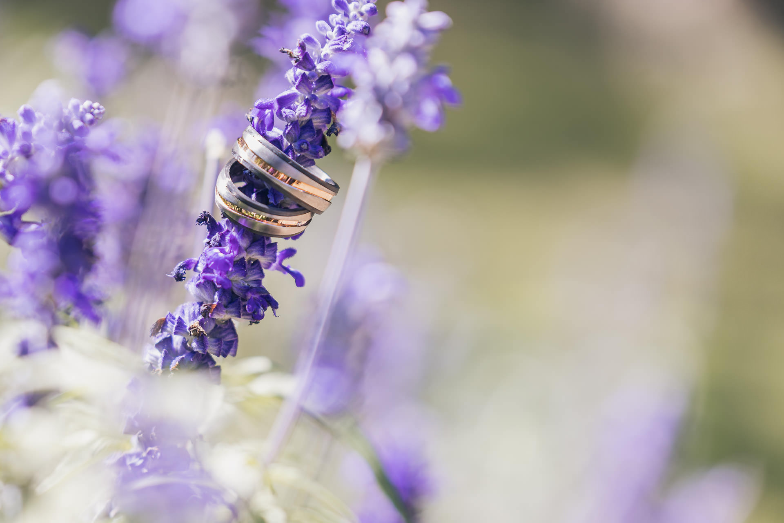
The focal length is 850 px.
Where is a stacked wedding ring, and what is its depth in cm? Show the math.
Position in the image: (284, 173)
Edge pixels: (237, 141), (331, 202)
Size in the image = √((331 - 237)² + (202 - 141)²) = 112 px
Actual size ≈ 2.1 cm
Depth = focal length × actual size / size in the image = 850 × 2.1 / 112 = 15.9 cm
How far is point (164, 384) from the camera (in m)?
0.168
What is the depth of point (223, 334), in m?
0.174
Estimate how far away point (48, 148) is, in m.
0.182
